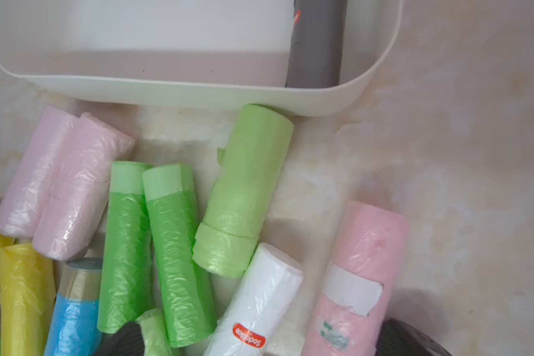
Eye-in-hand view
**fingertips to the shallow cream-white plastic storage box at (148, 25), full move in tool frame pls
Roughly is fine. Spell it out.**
Left twelve centimetres / up ten centimetres / forward twenty-nine centimetres.

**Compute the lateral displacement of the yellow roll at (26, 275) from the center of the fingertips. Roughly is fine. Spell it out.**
Left twenty-three centimetres.

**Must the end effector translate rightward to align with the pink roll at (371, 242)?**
Yes.

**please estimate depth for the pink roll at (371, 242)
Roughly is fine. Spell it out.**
Nineteen centimetres.

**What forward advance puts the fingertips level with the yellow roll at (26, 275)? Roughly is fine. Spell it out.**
Thirteen centimetres.

